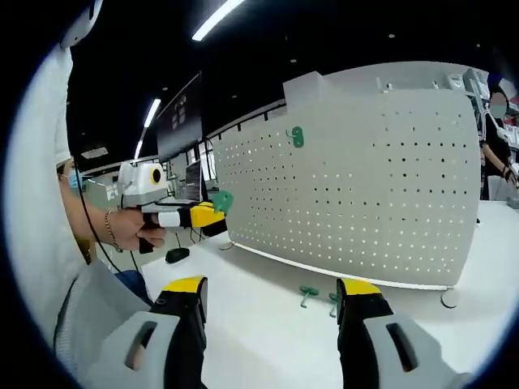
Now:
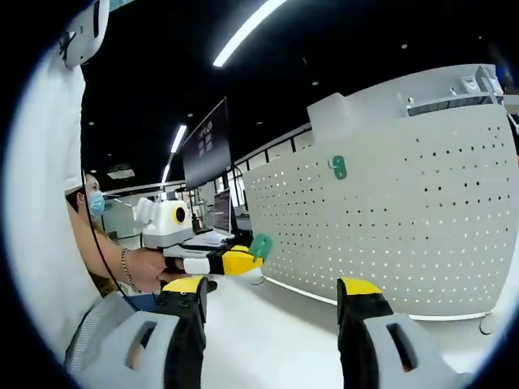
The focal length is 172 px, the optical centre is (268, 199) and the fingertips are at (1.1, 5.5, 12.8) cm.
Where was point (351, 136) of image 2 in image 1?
[312, 107]
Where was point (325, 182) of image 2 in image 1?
[285, 150]
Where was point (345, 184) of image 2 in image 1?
[302, 152]
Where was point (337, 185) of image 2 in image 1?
[296, 153]
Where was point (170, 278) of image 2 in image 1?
[148, 234]
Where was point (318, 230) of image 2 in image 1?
[279, 195]
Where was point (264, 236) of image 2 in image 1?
[226, 192]
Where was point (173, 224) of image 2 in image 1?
[150, 184]
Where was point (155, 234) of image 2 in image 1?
[135, 194]
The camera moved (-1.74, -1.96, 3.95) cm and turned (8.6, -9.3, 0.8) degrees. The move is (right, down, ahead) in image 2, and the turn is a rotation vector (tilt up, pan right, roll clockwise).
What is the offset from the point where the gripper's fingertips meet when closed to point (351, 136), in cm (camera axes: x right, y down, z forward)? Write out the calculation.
Same point in image 1: (312, 107)
Lens distortion: too large to triangulate
Depth by eye: about 27.0 cm
Right of the camera: about 14.9 cm
Down from the camera: about -11.3 cm
Offset = (right, down, depth) - fingertips = (14.9, -11.3, 27.0) - (1.1, 5.5, 12.8) = (13.8, -16.8, 14.2) cm
Between the fingers? no
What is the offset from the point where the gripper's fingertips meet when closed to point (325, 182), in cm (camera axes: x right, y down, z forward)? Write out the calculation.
Same point in image 1: (285, 150)
Lens distortion: too large to triangulate
Depth by eye: about 33.2 cm
Right of the camera: about 11.4 cm
Down from the camera: about -3.3 cm
Offset = (right, down, depth) - fingertips = (11.4, -3.3, 33.2) - (1.1, 5.5, 12.8) = (10.3, -8.8, 20.4) cm
Between the fingers? no
